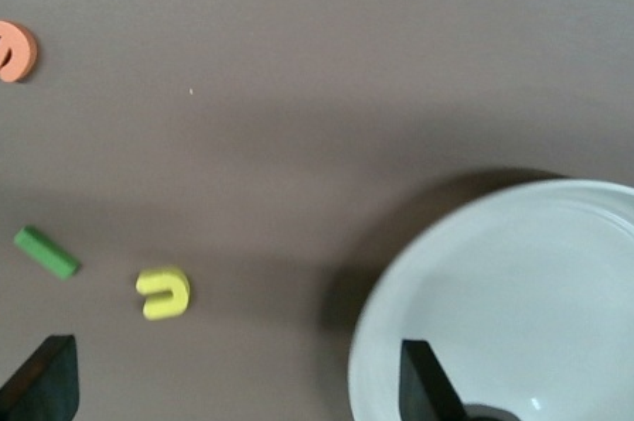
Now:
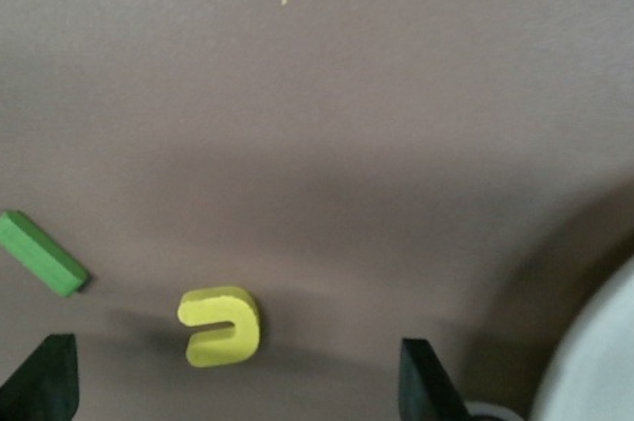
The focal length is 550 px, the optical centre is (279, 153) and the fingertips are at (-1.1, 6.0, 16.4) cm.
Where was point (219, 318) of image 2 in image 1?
[162, 288]
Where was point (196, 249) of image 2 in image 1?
[145, 244]
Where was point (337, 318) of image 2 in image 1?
[238, 281]
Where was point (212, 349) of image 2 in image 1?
[159, 308]
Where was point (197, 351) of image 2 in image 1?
[150, 309]
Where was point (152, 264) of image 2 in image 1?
[118, 255]
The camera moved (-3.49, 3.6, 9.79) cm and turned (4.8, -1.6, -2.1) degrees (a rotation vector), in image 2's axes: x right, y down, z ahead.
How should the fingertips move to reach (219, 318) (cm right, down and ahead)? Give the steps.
In image 1: (162, 288)
Lens distortion: small
Without the rotation = (162, 288) rotated by (-4.8, 1.6, 2.1) degrees = (170, 333)
Shift in x = 170 - 219 = -49 px
Pixels from centre = 170 - 279 = -109 px
Depth = (focal length * move right - pixels from centre * move ahead) / shift = (550 * (-3.49) - (-109) * 9.79) / (-49) = (-1919.5 - (-1067.11)) / (-49) = -852.39 / (-49) = 17.4 cm
Right of the camera = (x - centre x) * depth / focal length = (219 - 279) * 17.4 / 550 = -1.9 cm
Down from the camera = (y - centre y) * depth / focal length = (318 - 153) * 17.4 / 550 = 5.2 cm
From the fingertips = (right, down, depth) - fingertips = (-1.9, 5.2, 17.4) - (-1.1, 6.0, 16.4) = (-0.8, -0.8, 1.0) cm
Is that point where the fingertips would close? maybe
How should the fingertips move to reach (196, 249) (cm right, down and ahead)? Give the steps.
In image 1: (145, 244)
Lens distortion: small
Without the rotation = (145, 244) rotated by (-4.8, 1.6, 2.1) degrees = (155, 287)
Shift in x = 155 - 196 = -41 px
Pixels from centre = 155 - 279 = -124 px
Depth = (focal length * move right - pixels from centre * move ahead) / shift = (550 * (-3.49) - (-124) * 9.79) / (-41) = (-1919.5 - (-1213.96)) / (-41) = -705.54 / (-41) = 17.2 cm
Right of the camera = (x - centre x) * depth / focal length = (196 - 279) * 17.2 / 550 = -2.6 cm
Down from the camera = (y - centre y) * depth / focal length = (249 - 153) * 17.2 / 550 = 3.0 cm
From the fingertips = (right, down, depth) - fingertips = (-2.6, 3.0, 17.2) - (-1.1, 6.0, 16.4) = (-1.5, -3.0, 0.8) cm
Is that point where the fingertips would close? no
